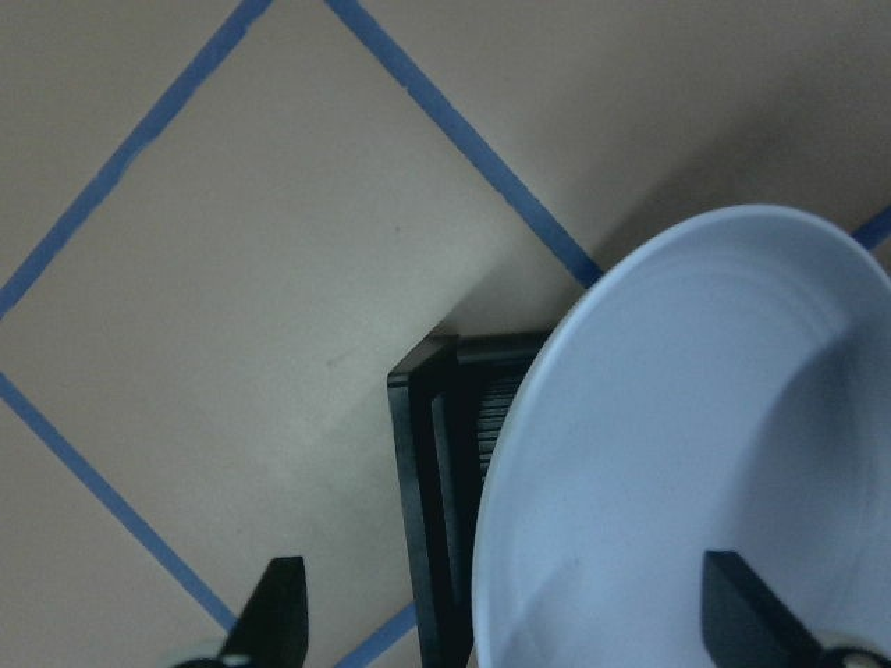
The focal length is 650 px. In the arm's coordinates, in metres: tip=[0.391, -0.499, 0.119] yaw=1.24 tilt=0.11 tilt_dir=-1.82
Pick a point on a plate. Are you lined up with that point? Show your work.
Plate: pixel (703, 407)
Spot straight below the gripper: (499, 564)
Gap right in the image: about 0.065 m
Gap up in the image: about 0.026 m
Image right, in the arm's axes = (cos(yaw), sin(yaw)) = (cos(1.24), sin(1.24)) = (0.325, 0.946)
Image up, in the arm's axes = (-sin(yaw), cos(yaw)) = (-0.946, 0.325)
Move = gap right * image right + gap up * image up = 0.065 * (0.325, 0.946) + 0.026 * (-0.946, 0.325) = (-0.003, 0.070) m
Target = tip + move = (0.391, -0.499) + (-0.003, 0.070) = (0.388, -0.429) m
Length of the move = sqrt((-0.003)^2 + 0.070^2) = 0.070 m
Lined up (within 0.02 m)? 0.070 >= 0.02, so no
